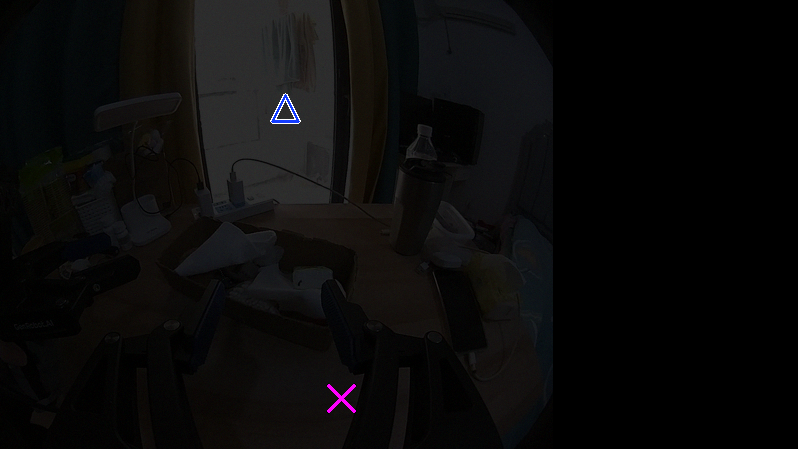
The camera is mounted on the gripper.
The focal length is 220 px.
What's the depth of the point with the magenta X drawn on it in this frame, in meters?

0.167

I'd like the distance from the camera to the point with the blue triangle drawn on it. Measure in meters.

1.562

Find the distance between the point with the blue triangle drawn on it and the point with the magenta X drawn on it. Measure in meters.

1.791

